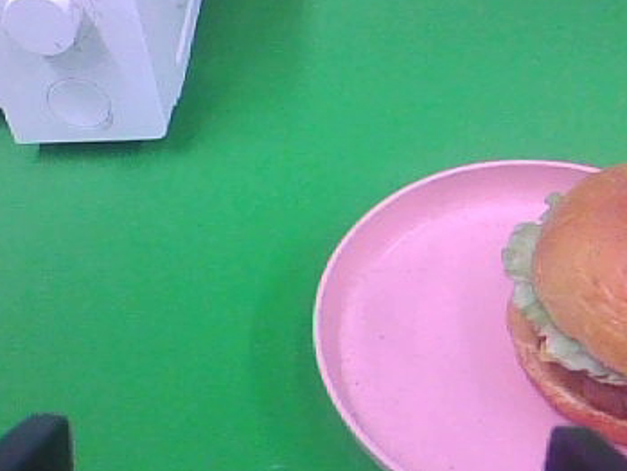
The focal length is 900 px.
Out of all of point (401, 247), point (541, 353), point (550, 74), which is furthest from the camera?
point (550, 74)

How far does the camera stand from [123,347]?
1.462 feet

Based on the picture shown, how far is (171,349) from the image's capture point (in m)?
0.443

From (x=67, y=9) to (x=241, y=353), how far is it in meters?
0.191

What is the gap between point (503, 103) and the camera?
0.559 m

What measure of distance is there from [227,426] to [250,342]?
48 mm

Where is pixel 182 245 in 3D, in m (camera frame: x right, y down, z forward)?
(-0.072, 0.005, 0.491)

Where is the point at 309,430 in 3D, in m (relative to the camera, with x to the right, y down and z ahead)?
(-0.002, 0.088, 0.406)

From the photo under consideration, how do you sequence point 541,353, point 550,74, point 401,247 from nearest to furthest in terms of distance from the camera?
1. point 541,353
2. point 401,247
3. point 550,74

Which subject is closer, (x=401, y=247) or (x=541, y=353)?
(x=541, y=353)

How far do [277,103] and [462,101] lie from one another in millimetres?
116

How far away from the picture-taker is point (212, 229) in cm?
49.8

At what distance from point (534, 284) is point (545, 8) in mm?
319

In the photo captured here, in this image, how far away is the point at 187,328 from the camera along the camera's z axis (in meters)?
0.451

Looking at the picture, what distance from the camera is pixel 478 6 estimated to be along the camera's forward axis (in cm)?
63.3

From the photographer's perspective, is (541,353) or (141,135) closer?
(541,353)

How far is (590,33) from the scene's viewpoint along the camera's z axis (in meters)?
0.604

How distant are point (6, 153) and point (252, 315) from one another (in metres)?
0.208

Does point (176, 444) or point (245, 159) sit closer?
point (176, 444)

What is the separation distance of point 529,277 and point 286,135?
8.49 inches

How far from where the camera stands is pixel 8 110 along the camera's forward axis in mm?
515

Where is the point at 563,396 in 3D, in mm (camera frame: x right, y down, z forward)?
(106, 68, 381)

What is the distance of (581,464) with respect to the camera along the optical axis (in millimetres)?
109
